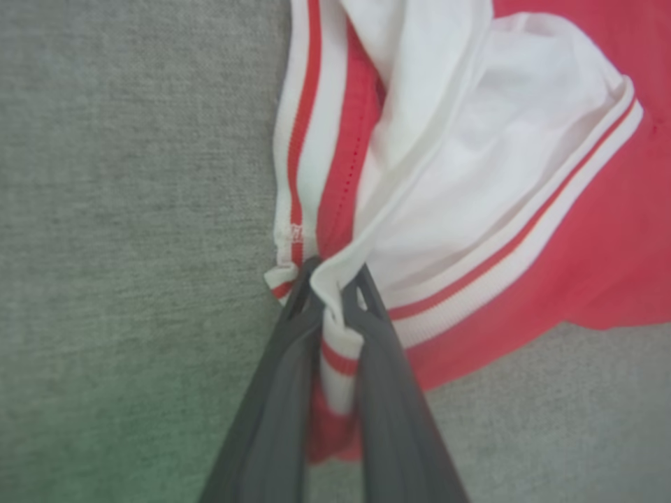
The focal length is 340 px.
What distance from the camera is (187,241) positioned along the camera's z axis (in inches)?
3.69

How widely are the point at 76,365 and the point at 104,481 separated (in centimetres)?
3.0

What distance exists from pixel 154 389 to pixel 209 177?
0.06 metres

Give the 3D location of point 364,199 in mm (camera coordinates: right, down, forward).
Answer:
(8, -14, 92)

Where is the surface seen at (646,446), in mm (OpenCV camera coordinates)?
(141, 89, 146)

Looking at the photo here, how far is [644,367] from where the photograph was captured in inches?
5.72

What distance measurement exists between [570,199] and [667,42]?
0.12 m

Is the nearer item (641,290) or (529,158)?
(529,158)

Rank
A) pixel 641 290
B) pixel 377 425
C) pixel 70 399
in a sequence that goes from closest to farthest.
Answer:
pixel 377 425
pixel 70 399
pixel 641 290

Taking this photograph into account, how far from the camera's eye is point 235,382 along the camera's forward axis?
96 millimetres

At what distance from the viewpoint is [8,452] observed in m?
0.08

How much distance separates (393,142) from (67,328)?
0.311 feet

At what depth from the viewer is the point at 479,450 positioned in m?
0.12

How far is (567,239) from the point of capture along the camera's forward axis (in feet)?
0.38

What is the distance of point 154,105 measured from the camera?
0.09 meters

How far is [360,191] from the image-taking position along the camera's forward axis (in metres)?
0.09

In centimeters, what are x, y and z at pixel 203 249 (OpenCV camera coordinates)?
(-3.6, -0.1, 9.5)

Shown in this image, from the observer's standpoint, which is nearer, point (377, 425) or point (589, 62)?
point (377, 425)

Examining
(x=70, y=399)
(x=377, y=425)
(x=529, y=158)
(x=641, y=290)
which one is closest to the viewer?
(x=377, y=425)

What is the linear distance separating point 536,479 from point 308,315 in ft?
0.40

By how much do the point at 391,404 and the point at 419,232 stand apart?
5.1 centimetres

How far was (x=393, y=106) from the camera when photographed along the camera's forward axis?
8.8cm
